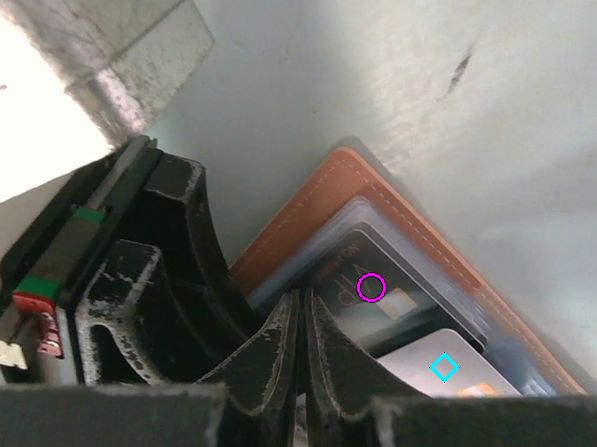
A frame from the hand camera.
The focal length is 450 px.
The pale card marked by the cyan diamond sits 0.049 m from the gripper's fingertips.
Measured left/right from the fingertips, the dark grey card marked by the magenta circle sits 0.021 m to the right.
